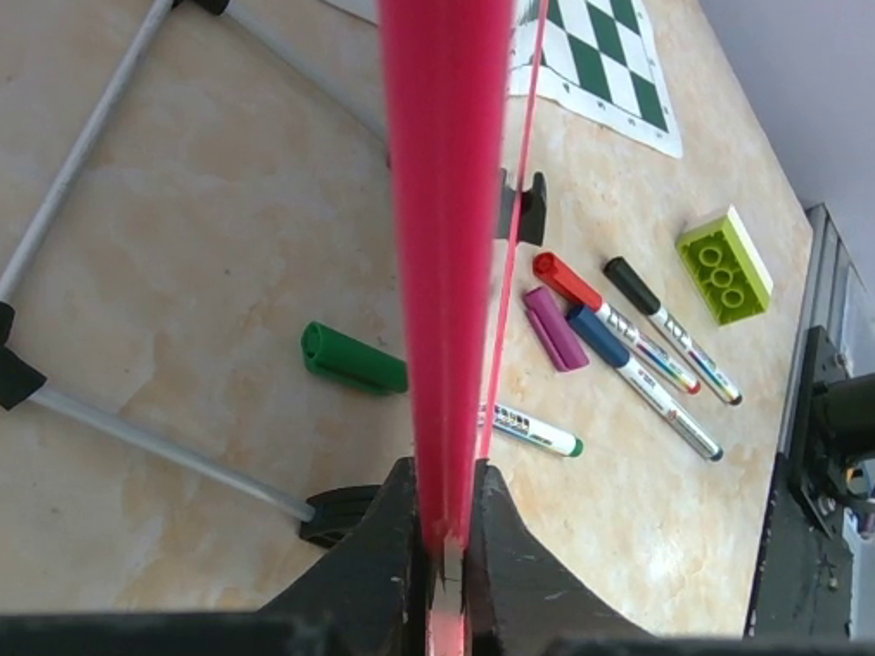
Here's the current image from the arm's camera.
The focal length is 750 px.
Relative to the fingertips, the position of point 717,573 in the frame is lower.
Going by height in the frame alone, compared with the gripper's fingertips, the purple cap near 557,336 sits higher.
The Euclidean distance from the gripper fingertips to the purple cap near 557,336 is 198 millimetres.
